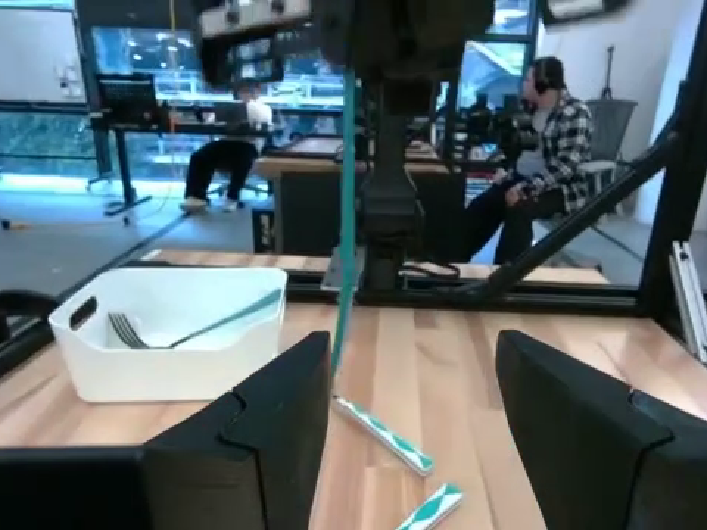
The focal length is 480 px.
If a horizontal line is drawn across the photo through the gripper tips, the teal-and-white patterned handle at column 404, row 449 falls below it.
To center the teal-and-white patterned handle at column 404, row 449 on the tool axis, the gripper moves 15 millimetres right and 205 millimetres down.
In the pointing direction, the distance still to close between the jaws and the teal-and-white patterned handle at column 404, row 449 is 207 millimetres.
